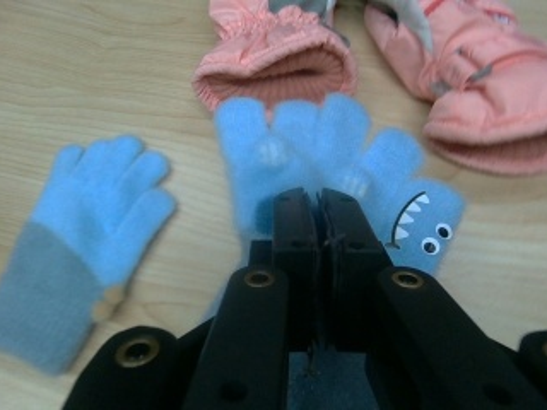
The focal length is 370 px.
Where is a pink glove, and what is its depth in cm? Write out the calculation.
Location: (520, 118)
Edge pixels: (424, 129), (533, 38)
Apparent span = √((533 − 424)² + (129 − 38)²) = 142 px
Actual span ≈ 7.5 cm
Depth = focal length × actual span ÷ apparent span = 370 × 7.5 ÷ 142 = 19.5 cm
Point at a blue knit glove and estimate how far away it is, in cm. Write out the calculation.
Location: (103, 209)
Edge pixels: (22, 358), (138, 139)
Apparent span = √((138 − 22)² + (358 − 139)²) = 248 px
Actual span ≈ 13.2 cm
Depth = focal length × actual span ÷ apparent span = 370 × 13.2 ÷ 248 = 19.7 cm
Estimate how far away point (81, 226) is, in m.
0.20
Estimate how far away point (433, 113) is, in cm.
20.8
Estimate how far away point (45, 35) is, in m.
0.30
